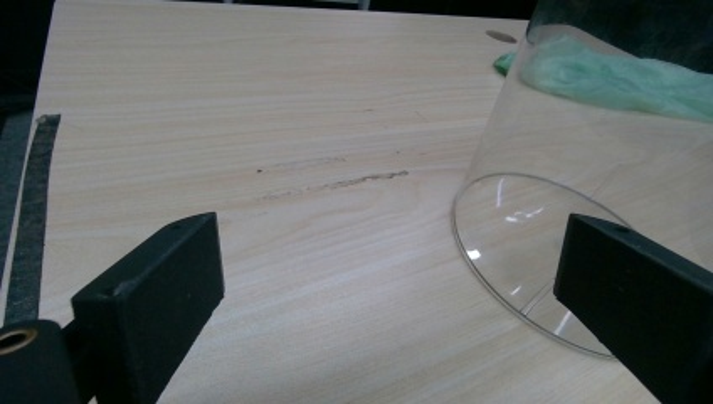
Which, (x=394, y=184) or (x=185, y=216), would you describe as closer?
(x=185, y=216)

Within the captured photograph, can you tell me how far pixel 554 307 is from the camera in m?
0.19

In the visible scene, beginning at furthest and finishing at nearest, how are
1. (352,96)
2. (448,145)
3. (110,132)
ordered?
(352,96) → (448,145) → (110,132)

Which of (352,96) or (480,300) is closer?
(480,300)

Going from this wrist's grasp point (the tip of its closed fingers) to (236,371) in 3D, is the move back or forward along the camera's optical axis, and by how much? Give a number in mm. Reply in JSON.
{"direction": "forward", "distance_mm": 28}

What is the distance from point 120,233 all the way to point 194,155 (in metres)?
0.07

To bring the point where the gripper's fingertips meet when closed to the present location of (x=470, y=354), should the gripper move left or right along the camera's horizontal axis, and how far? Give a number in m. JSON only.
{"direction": "right", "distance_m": 0.042}

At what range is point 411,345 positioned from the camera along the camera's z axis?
0.534 feet

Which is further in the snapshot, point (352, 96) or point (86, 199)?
point (352, 96)

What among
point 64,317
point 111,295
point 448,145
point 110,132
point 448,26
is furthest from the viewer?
point 448,26

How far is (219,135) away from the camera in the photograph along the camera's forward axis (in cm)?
24.8

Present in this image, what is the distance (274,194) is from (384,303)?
0.09 metres

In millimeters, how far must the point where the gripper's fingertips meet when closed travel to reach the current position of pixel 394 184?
132

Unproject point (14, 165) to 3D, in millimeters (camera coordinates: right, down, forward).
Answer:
(-186, -20, 197)

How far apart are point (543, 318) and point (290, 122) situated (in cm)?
20.9

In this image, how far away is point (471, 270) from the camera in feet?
0.66

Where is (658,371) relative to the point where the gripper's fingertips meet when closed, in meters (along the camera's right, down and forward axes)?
(0.047, 0.024, -0.046)

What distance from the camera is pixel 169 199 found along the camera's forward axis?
199 mm

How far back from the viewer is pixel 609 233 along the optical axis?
8.0 cm

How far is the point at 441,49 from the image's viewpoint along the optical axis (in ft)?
1.50

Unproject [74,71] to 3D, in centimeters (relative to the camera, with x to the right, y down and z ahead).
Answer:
(-21.3, -9.9, 27.3)

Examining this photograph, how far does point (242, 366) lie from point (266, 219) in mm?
80

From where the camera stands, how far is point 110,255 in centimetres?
16.7

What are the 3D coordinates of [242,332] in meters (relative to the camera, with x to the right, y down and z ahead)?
(-0.048, 0.055, 0.154)

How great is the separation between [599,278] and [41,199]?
24.0cm

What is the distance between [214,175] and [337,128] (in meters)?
0.10

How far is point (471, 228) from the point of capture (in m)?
0.22
